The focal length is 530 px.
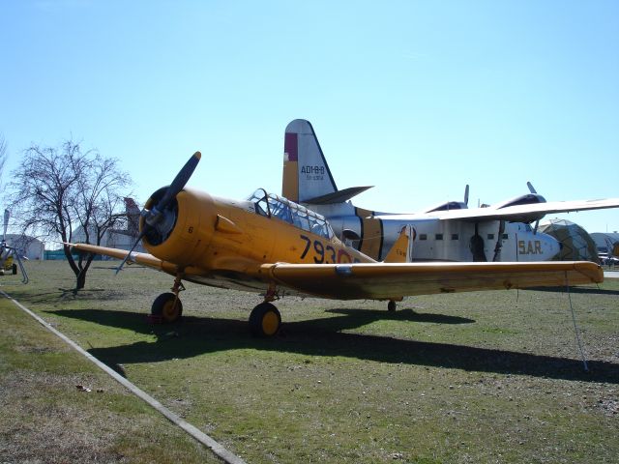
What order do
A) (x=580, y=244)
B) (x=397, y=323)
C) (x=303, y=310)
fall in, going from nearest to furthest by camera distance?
1. (x=397, y=323)
2. (x=303, y=310)
3. (x=580, y=244)

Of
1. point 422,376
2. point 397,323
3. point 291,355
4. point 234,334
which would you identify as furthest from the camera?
point 397,323

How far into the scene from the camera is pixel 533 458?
4125mm

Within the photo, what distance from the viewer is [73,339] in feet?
30.2

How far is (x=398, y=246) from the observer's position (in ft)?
52.9

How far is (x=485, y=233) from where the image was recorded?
28.0 metres

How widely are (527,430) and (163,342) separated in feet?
21.3

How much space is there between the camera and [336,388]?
6270 mm

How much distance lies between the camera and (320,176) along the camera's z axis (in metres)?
25.9

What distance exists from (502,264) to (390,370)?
258 cm

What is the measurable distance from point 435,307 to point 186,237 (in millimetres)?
8842

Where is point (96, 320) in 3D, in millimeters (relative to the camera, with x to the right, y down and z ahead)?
(-4840, 2008, 12109)

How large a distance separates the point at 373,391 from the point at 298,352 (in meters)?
2.87

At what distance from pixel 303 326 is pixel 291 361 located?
14.9 ft

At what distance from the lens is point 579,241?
40688 mm

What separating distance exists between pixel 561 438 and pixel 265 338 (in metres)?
6.36

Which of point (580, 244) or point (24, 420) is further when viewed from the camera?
point (580, 244)

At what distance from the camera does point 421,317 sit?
13.9 meters

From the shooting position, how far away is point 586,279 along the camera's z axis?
305 inches

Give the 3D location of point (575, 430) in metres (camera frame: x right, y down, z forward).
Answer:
(2.41, 1.80, 4.82)

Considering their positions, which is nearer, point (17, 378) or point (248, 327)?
point (17, 378)

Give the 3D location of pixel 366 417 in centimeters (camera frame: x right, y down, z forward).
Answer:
(54, 177, 510)

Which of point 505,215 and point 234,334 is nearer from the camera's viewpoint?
point 234,334
